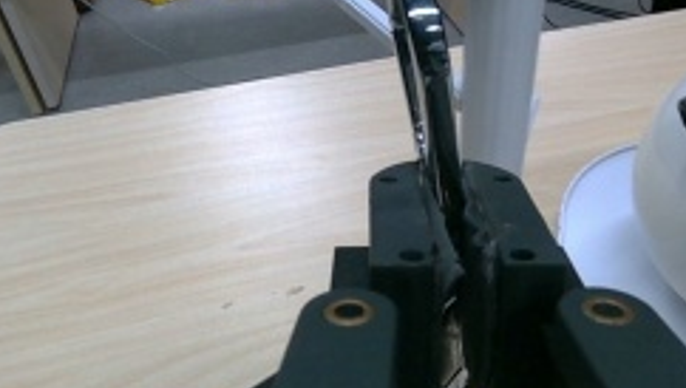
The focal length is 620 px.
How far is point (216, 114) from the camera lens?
43.2 cm

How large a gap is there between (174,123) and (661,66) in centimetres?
35.9

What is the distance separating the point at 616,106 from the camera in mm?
407

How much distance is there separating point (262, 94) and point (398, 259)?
38.6 centimetres

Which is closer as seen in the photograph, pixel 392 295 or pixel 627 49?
pixel 392 295

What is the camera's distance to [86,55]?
188.3 cm

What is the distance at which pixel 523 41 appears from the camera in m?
0.15

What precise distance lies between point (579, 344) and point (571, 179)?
0.31 metres

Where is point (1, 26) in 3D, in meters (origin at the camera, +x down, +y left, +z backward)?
(-0.393, 0.796, -1.485)

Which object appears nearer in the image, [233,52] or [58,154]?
[58,154]

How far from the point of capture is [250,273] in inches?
12.64

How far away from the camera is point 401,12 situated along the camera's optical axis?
3.61 inches

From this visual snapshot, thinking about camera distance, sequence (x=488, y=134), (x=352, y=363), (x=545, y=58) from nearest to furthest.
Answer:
(x=352, y=363)
(x=488, y=134)
(x=545, y=58)

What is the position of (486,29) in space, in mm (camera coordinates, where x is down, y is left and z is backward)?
(-41, -36, -149)

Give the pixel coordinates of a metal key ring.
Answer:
(423,86)

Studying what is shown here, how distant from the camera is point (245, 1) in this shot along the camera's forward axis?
2116 millimetres

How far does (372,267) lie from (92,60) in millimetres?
1974

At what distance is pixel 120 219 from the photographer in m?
0.36
